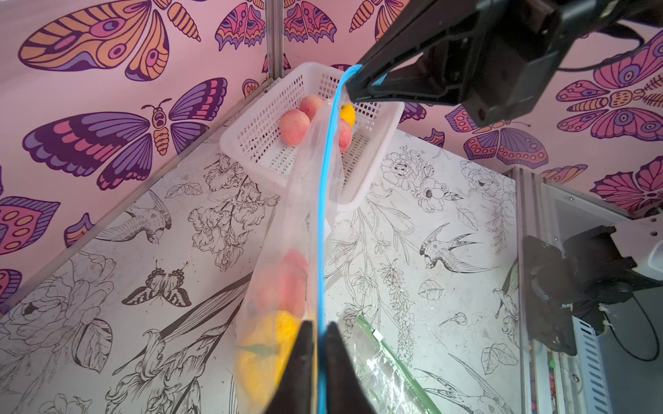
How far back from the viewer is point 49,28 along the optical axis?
27.8 centimetres

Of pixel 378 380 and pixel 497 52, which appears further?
pixel 378 380

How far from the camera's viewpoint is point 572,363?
37.5 cm

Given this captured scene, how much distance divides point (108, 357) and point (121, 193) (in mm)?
263

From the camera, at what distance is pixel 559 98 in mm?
490

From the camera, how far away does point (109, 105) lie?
0.36 metres

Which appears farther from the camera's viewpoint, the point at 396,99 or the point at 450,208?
the point at 450,208

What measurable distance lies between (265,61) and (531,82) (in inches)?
27.72

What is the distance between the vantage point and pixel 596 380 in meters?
0.37

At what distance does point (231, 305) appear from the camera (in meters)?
0.36

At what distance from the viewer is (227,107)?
61.0 cm

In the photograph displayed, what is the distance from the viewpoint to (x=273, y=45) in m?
0.66

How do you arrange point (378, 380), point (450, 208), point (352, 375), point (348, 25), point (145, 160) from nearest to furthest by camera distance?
1. point (352, 375)
2. point (378, 380)
3. point (145, 160)
4. point (450, 208)
5. point (348, 25)

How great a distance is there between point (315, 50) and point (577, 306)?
0.77m

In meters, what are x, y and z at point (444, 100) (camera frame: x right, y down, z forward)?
(0.089, -0.068, 0.166)

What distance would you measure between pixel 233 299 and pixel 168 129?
35.2 centimetres

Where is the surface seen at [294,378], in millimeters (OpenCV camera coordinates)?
(-7, 47, 65)

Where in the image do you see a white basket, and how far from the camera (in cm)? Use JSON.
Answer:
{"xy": [250, 118], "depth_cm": 44.2}

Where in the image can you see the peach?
[294, 277]
